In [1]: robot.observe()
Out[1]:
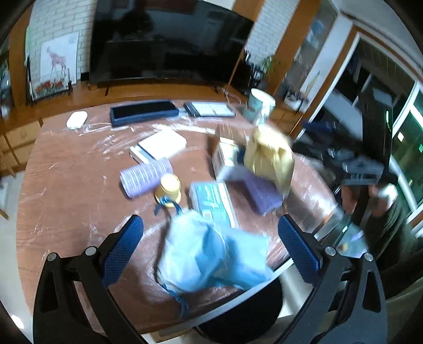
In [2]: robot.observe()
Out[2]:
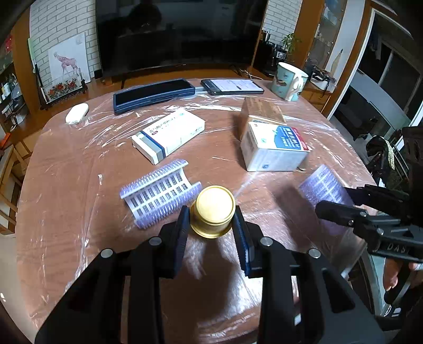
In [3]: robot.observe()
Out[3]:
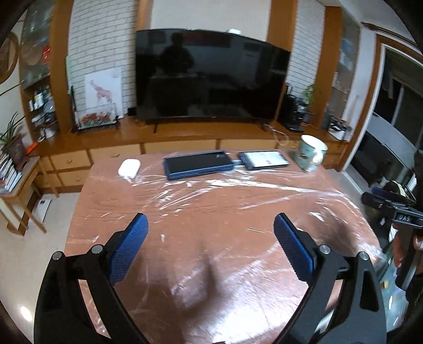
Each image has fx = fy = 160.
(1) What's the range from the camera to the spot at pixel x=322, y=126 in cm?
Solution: 178.2 centimeters
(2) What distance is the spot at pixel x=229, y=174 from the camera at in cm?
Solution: 37.6 centimeters
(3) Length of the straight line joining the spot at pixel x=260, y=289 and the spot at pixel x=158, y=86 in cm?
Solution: 122.3 centimeters
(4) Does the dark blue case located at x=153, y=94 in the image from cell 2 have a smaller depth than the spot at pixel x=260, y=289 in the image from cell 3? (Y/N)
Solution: N
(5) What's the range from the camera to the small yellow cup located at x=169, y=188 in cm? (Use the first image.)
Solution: 20.4 centimeters
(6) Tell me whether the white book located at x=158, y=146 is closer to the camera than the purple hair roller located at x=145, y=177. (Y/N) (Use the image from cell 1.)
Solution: N
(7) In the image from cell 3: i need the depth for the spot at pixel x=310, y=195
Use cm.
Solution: 35.0 centimeters
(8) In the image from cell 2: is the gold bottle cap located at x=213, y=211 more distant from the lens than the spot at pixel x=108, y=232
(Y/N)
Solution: N
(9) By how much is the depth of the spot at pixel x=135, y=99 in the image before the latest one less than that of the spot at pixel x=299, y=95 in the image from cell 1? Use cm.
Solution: 154.2 centimeters
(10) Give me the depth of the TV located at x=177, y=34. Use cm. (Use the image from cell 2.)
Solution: 80.2 centimeters
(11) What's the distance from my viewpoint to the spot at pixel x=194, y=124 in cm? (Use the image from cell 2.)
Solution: 21.9 centimeters
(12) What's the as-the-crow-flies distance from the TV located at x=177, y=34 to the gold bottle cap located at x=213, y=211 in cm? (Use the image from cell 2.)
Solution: 122.3 centimeters
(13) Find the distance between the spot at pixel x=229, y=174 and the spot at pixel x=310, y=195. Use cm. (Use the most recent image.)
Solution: 21.8 centimeters
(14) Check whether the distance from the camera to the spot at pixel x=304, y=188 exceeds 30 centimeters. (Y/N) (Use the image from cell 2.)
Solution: N
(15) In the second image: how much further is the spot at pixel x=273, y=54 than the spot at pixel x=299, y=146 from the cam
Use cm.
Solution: 94.5 centimeters
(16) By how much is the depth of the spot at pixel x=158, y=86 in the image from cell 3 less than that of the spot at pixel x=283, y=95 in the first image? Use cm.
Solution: 96.7 centimeters
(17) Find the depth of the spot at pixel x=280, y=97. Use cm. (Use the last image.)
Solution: 128.2 centimeters
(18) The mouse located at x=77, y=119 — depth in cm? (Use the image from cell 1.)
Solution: 25.6 centimeters
